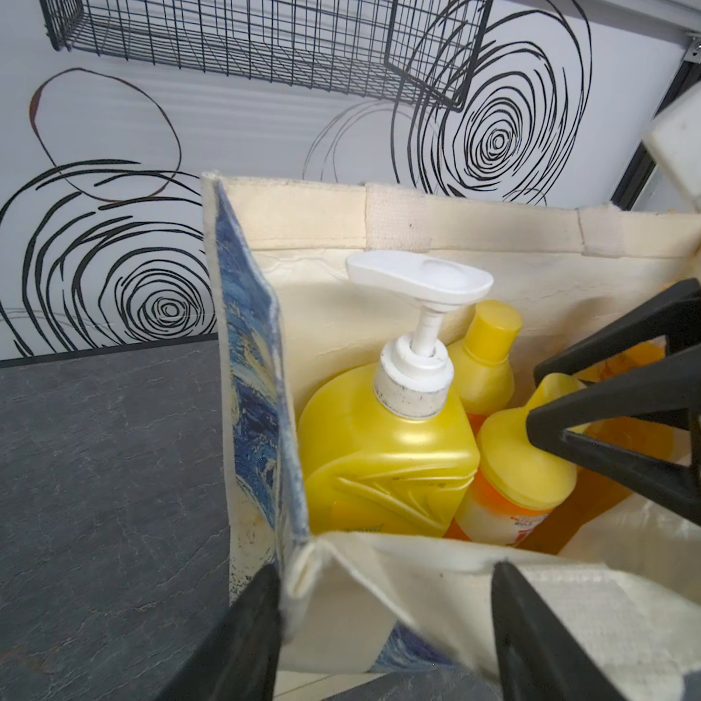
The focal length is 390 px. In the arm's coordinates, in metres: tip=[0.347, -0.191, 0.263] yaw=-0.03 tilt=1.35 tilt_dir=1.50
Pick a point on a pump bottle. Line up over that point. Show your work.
Pump bottle: pixel (386, 449)
Spot straight below the gripper: below the picture
Offset right in the picture ≈ 0.008 m
Offset up in the picture ≈ 0.069 m
Picture right, in the arm's axes = (cos(yaw), sin(yaw)) = (cos(-0.03), sin(-0.03)) = (1.000, -0.030)
Picture up, in the arm's axes = (-sin(yaw), cos(yaw)) = (0.030, 1.000)
Move = offset right · picture right + offset up · picture up = 0.008 · (1.000, -0.030) + 0.069 · (0.030, 1.000) = (0.010, 0.069) m
New position = tip + move = (0.347, -0.191) + (0.010, 0.069) = (0.357, -0.122) m
Distance to move = √(0.010² + 0.069²) = 0.070 m
Lined up before moving (within 0.02 m)? 0.070 ≥ 0.02, so no
